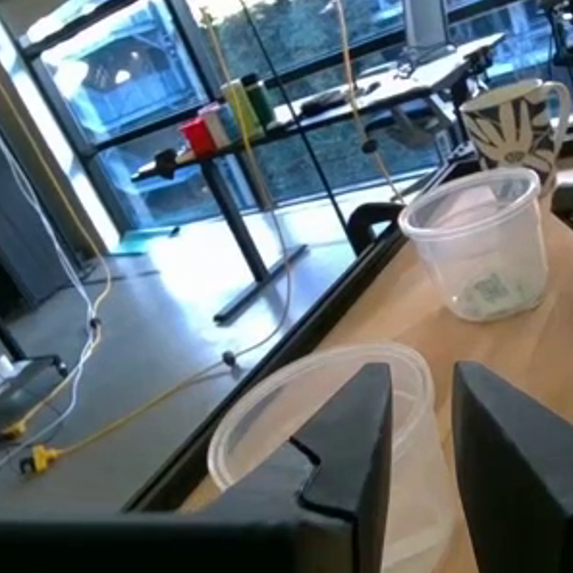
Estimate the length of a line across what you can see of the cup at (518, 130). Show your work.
Real size: about 10.7 cm
Opposite edges: (461, 116), (562, 141)
Size in the image = sqrt((562 - 461)^2 + (141 - 116)^2) = 104 px
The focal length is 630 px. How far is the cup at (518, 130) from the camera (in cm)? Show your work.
Depth = focal length * real size / size in the image = 630 * 10.7 / 104 = 64.8 cm
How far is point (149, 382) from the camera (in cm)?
276.4
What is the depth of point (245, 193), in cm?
388.4
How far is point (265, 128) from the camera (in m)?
2.430
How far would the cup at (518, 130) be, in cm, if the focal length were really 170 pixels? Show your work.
Depth = focal length * real size / size in the image = 170 * 10.7 / 104 = 17.5 cm
